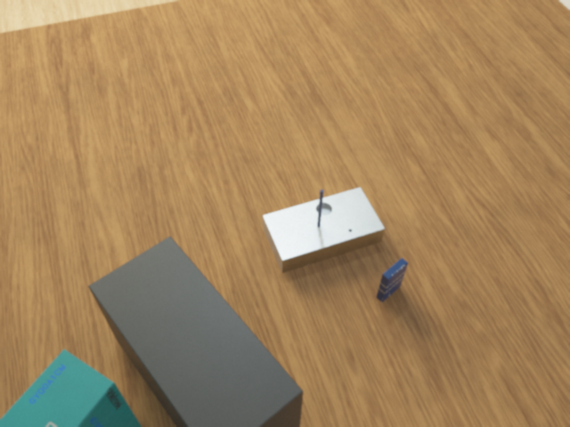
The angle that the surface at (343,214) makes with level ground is 0 deg.
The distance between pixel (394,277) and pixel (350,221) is 95 millimeters.
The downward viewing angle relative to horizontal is 53 deg.
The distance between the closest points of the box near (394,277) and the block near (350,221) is 55 millimeters.
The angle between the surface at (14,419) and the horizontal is 0 deg.
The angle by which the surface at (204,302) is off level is 0 deg.
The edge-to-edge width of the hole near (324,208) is 20 millimeters.
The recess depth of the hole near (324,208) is 8 millimeters.
